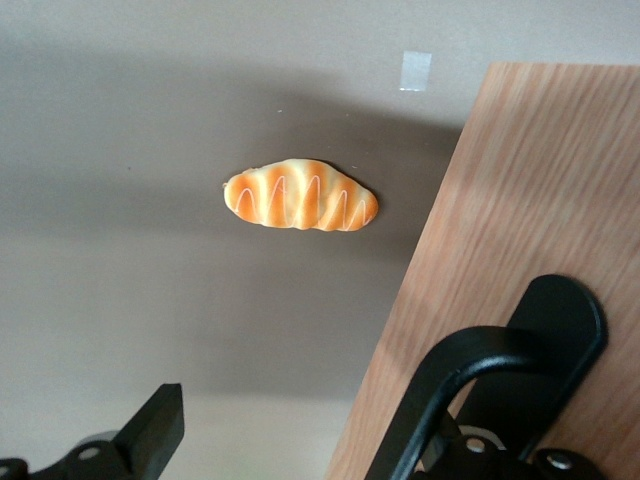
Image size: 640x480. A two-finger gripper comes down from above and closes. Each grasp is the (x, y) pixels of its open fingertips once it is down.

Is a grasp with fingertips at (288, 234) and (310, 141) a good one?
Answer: Yes

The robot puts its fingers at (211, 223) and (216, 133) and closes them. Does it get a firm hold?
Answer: No

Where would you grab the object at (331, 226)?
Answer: [[298, 231], [310, 145]]

